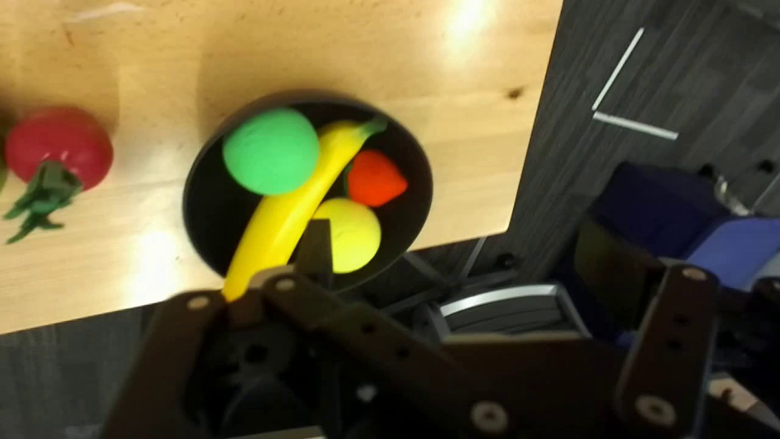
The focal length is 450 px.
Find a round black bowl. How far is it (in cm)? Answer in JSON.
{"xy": [220, 203], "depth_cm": 32.9}
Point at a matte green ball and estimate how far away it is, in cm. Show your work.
Pixel: (272, 147)
Edge pixels: (237, 181), (311, 125)
Apparent size = sqrt((311 - 237)**2 + (181 - 125)**2) = 93 px
Real size ~ 5.8 cm
Depth = focal length * real size / apparent size = 450 * 5.8 / 93 = 28.1 cm
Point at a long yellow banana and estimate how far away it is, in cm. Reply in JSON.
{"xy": [283, 214], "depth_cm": 31.6}
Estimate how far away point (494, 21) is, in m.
0.332
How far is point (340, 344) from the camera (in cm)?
8.6
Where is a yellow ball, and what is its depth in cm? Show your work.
Pixel: (356, 232)
Edge pixels: (338, 198), (363, 266)
Apparent size = sqrt((363 - 338)**2 + (266 - 198)**2) = 72 px
Real size ~ 5.7 cm
Depth = focal length * real size / apparent size = 450 * 5.7 / 72 = 35.6 cm
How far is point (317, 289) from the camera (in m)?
0.108
